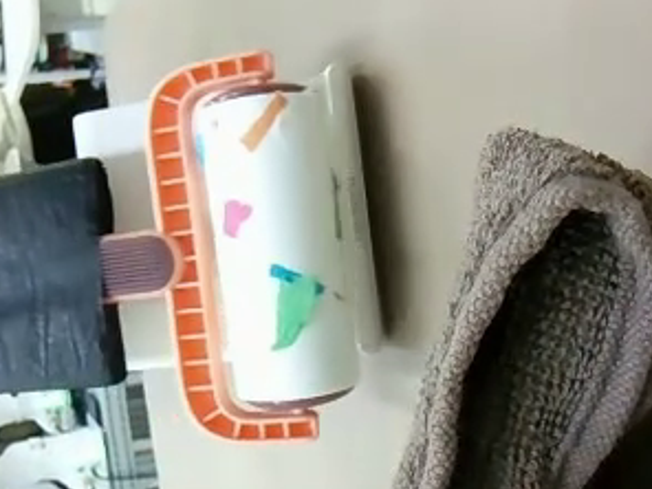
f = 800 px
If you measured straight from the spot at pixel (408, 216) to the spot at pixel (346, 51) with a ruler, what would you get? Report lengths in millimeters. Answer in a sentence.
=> The distance of the spot at pixel (408, 216) from the spot at pixel (346, 51) is about 71 mm.
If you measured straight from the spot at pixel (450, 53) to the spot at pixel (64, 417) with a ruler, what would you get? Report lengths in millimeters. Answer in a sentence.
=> The distance of the spot at pixel (450, 53) from the spot at pixel (64, 417) is about 2112 mm.
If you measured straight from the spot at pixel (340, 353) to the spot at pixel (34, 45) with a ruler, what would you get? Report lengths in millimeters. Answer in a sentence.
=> The distance of the spot at pixel (340, 353) from the spot at pixel (34, 45) is about 1258 mm.
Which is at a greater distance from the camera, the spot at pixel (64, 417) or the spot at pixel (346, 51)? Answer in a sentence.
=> In this photo, of the spot at pixel (64, 417) and the spot at pixel (346, 51), the more distant one is the spot at pixel (64, 417).
